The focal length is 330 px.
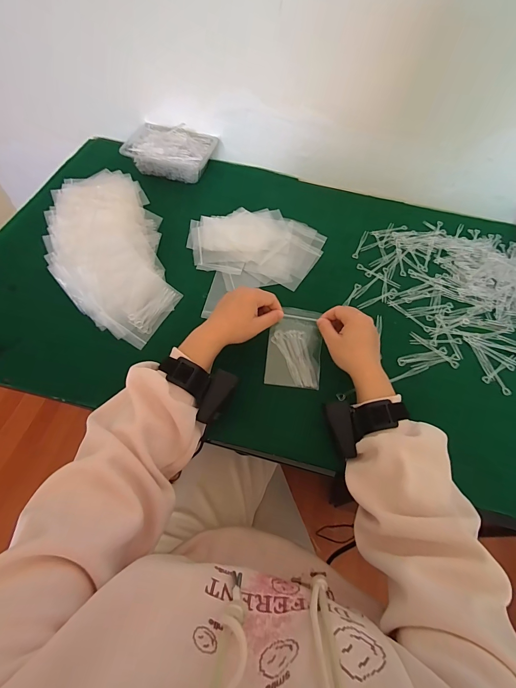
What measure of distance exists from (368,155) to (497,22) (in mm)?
255

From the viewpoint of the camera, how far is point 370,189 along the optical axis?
733 mm

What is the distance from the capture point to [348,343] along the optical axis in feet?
1.442

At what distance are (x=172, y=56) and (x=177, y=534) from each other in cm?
86.2

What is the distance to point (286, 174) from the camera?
729mm

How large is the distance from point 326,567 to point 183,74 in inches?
35.65

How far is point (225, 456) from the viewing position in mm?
559

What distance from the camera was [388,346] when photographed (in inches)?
20.84

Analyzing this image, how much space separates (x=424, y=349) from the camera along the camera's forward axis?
52.9 cm

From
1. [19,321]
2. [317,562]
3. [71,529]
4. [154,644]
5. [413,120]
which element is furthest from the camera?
[413,120]

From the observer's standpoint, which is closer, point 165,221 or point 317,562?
point 317,562

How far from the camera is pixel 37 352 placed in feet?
2.007

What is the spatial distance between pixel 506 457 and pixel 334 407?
0.254 m

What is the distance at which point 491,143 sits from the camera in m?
0.634

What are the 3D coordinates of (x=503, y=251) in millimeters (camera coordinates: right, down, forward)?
(482, -182, 644)

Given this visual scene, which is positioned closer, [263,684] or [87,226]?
[263,684]

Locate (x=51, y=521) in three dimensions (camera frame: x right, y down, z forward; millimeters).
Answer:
(-182, 156, 289)

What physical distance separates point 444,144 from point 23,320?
870 mm

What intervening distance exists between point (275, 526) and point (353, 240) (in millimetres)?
557

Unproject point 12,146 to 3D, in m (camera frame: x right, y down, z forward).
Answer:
(-0.639, -0.513, 0.853)

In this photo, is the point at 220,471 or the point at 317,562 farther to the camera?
the point at 220,471

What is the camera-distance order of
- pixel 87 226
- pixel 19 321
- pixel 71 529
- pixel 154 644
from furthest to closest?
pixel 19 321
pixel 87 226
pixel 71 529
pixel 154 644

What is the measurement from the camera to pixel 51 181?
0.669m
